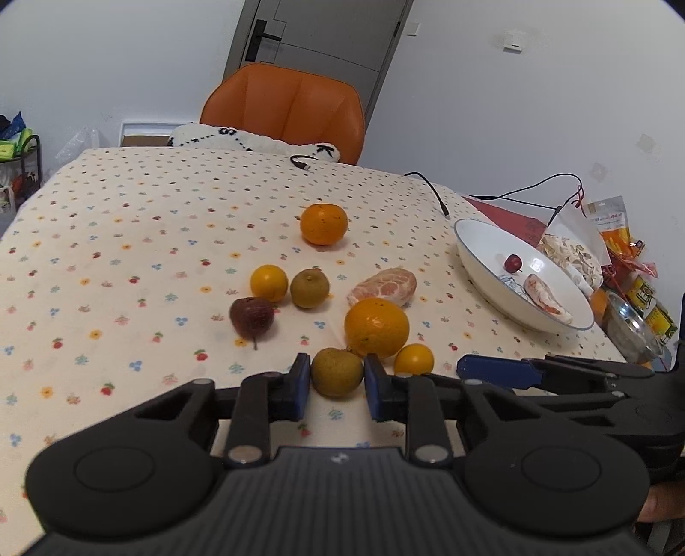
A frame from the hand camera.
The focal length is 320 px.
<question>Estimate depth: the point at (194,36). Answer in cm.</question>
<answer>about 105.3 cm</answer>
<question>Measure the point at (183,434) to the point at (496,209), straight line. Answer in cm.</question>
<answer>about 81.9 cm</answer>
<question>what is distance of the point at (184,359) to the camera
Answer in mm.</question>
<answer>about 154 mm</answer>
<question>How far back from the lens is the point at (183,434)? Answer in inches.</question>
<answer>about 2.4 in</answer>
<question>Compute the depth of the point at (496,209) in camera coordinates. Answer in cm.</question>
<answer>about 71.9 cm</answer>
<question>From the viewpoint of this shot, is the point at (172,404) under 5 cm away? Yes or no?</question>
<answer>no</answer>
